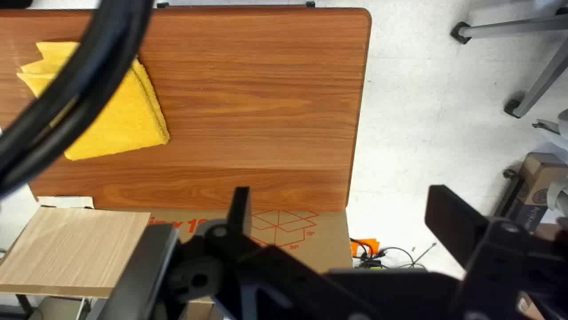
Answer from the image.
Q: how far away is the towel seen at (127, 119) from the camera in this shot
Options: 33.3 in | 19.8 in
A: 19.8 in
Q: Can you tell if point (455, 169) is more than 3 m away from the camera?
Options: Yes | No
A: No
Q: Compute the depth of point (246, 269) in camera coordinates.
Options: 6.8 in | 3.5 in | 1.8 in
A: 3.5 in
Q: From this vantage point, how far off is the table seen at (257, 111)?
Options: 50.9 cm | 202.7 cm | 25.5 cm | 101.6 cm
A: 50.9 cm
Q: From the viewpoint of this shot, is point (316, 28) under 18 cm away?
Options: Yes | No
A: No
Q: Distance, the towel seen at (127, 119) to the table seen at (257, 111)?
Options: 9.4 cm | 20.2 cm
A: 20.2 cm
